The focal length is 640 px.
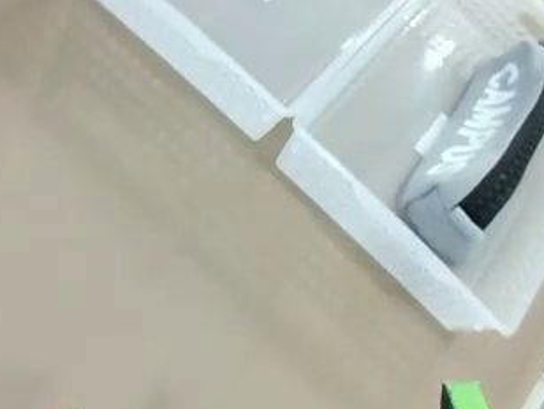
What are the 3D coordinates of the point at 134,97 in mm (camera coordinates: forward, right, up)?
(463, -101, 80)

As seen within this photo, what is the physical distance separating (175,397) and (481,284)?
25.9 centimetres

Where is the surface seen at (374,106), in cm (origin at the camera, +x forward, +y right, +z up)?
(52.8, 8.6, 8.2)

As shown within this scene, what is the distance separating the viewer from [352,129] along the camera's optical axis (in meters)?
0.513

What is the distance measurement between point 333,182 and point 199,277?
0.113m

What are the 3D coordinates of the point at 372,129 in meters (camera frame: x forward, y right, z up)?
(0.520, 0.083, 0.061)

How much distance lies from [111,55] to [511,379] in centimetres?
41.6

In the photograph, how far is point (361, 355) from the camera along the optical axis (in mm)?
463

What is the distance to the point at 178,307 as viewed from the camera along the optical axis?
428 millimetres

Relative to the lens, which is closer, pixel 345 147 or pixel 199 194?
pixel 199 194

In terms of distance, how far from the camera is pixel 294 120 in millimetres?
414

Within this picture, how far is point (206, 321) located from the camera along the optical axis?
43.2 centimetres

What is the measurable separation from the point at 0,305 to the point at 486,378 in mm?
378

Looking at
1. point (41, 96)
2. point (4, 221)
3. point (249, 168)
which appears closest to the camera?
point (4, 221)

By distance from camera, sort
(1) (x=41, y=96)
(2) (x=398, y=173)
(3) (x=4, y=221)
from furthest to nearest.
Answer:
1. (2) (x=398, y=173)
2. (1) (x=41, y=96)
3. (3) (x=4, y=221)

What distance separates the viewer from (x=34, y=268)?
0.403m

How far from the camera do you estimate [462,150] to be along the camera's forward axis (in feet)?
1.643

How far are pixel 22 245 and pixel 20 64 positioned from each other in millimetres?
139

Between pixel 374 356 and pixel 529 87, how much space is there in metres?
0.253

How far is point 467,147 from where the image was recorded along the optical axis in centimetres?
50.0

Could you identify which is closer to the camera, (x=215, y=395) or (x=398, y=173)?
(x=215, y=395)

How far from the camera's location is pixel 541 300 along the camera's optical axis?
0.534m
